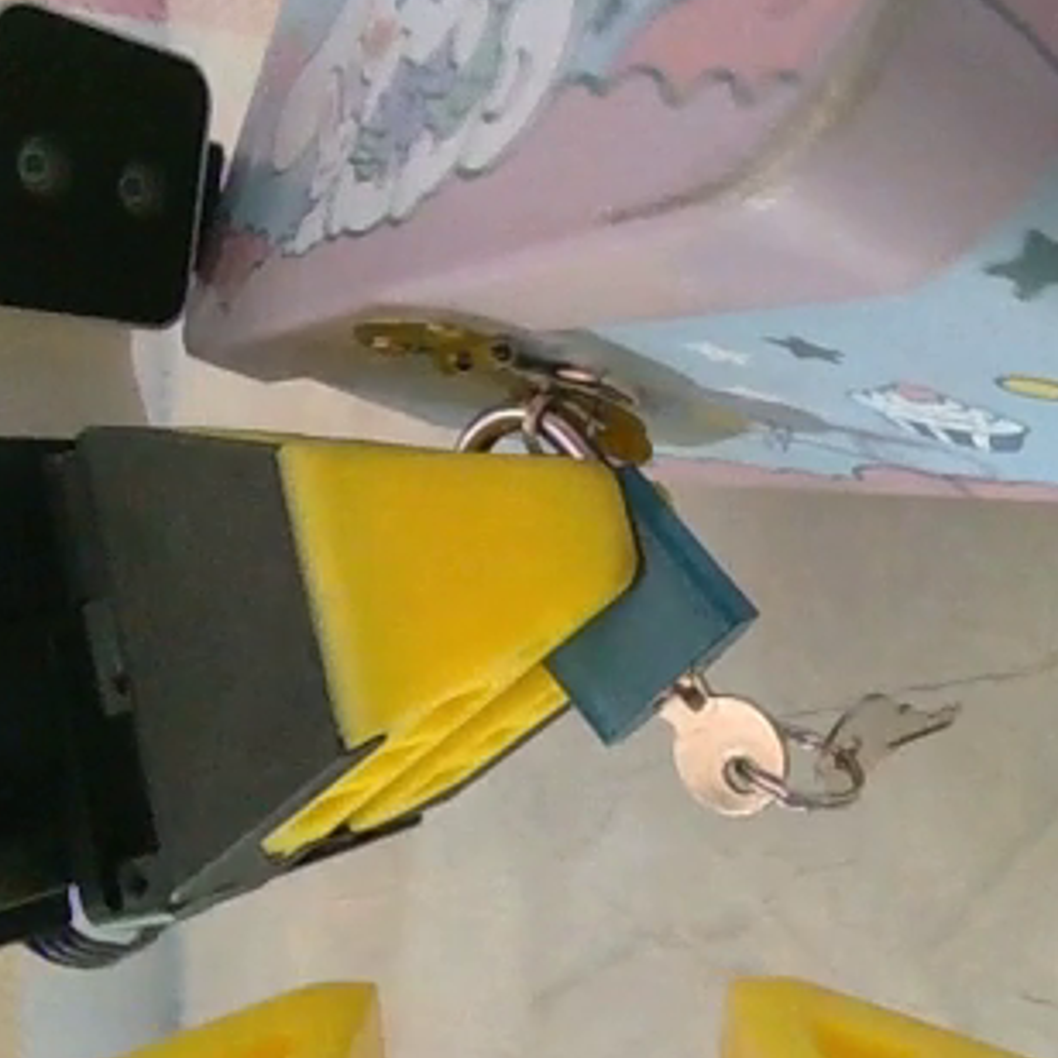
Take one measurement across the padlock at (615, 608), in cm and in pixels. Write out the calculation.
Physical span ≈ 2.4 cm
Edges: (550, 668), (695, 536)
Span in pixels = √((695 - 550)² + (668 - 536)²) = 196 px
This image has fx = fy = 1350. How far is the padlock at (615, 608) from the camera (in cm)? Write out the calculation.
Distance = focal length × physical span / span in pixels = 1350 × 2.4 / 196 = 16.5 cm
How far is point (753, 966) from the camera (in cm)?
26.3
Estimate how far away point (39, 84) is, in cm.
18.3
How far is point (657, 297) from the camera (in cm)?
11.2
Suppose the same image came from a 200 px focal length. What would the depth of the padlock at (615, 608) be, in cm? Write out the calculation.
Distance = focal length × physical span / span in pixels = 200 × 2.4 / 196 = 2.4 cm
